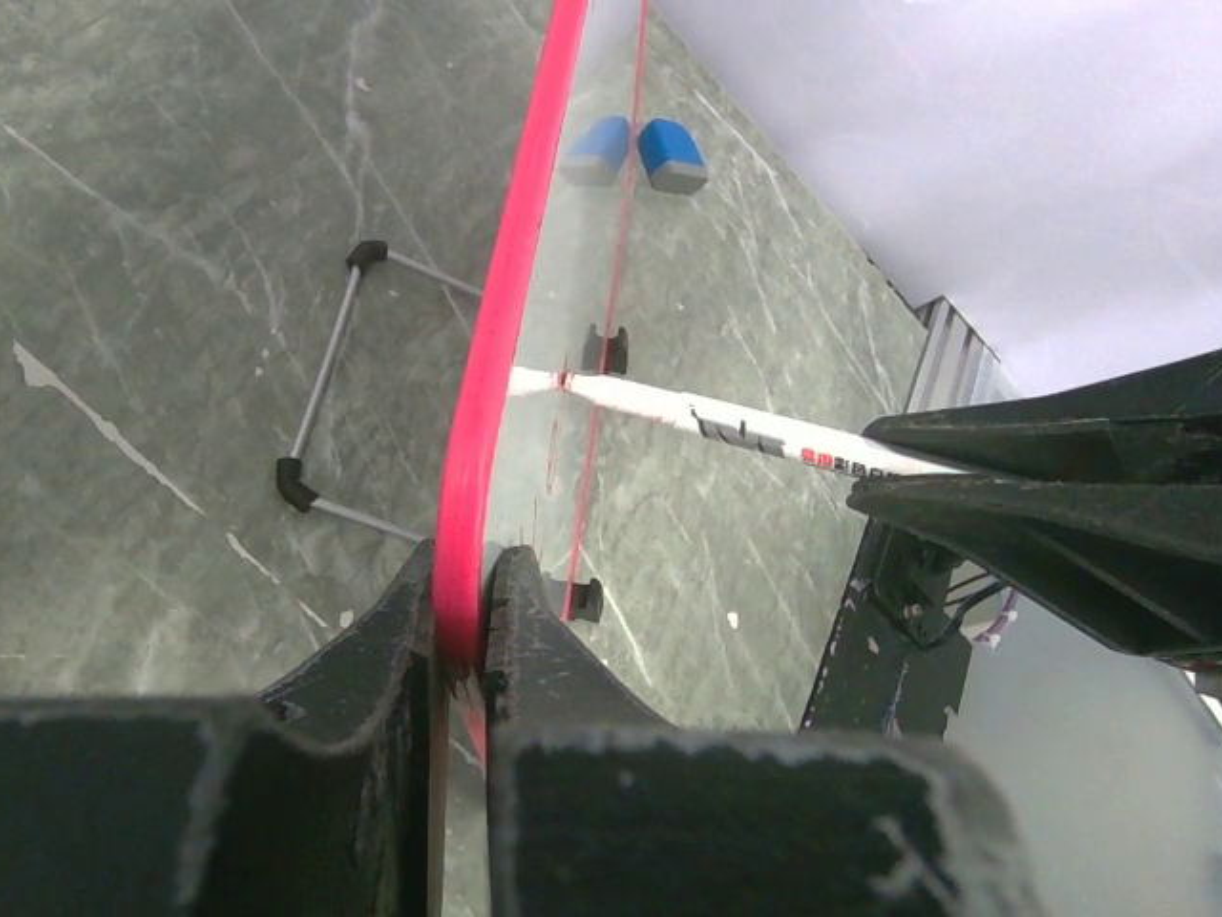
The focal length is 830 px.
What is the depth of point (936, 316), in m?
0.782
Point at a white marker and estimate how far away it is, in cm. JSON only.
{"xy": [747, 428], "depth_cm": 20.5}
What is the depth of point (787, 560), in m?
0.541
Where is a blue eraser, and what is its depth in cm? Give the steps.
Pixel: (673, 163)
Endpoints: (658, 119), (684, 193)
Size in pixels = √((684 − 658)² + (193 − 119)²) = 78 px
Actual size ≈ 5.6 cm
Distance = focal length × actual size / size in pixels = 830 × 5.6 / 78 = 59.6 cm
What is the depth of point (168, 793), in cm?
3.2
